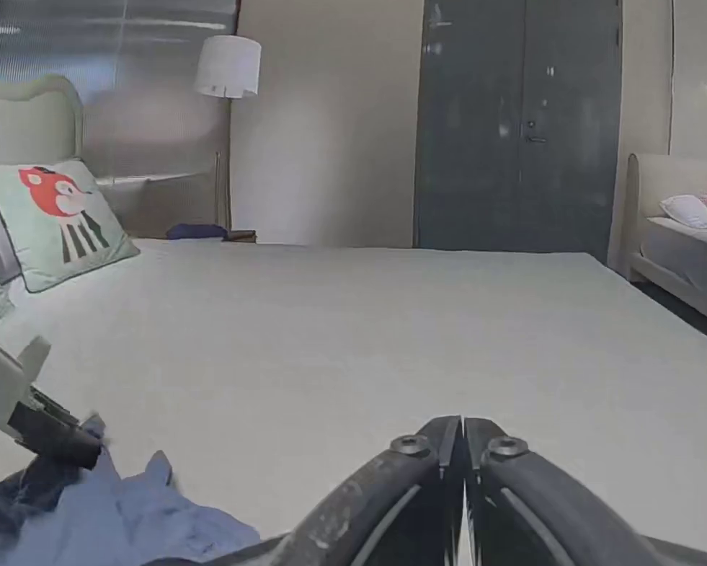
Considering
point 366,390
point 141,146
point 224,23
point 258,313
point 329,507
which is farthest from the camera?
point 224,23

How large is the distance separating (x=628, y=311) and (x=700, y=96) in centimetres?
276.8

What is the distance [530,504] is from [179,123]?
103.99 inches

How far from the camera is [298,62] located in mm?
2624

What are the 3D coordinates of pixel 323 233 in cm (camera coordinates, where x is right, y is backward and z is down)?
(-22.1, -292.5, -34.8)

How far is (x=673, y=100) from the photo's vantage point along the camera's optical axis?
6.883 ft

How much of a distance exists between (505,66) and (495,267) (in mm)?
2029

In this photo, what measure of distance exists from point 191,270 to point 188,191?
5.331 feet

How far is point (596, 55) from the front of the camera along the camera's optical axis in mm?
2176

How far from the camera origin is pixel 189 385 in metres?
0.512

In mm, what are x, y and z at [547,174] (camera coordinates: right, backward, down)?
(1303, -2506, -750)

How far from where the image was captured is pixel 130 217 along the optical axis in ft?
6.399

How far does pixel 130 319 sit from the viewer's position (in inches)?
28.22

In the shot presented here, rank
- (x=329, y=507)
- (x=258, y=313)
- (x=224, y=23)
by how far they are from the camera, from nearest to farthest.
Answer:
(x=329, y=507)
(x=258, y=313)
(x=224, y=23)

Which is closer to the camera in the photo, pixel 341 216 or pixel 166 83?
pixel 166 83

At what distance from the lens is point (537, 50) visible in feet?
7.447

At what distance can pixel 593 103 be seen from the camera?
2281 millimetres

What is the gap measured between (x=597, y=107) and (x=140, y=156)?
2.873 meters

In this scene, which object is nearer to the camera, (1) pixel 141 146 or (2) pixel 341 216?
(1) pixel 141 146

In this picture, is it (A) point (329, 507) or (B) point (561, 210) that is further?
(B) point (561, 210)

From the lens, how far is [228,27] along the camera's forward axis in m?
2.562

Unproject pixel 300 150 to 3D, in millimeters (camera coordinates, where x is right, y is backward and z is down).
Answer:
(-396, -2789, -909)

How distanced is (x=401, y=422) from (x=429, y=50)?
266.1 cm
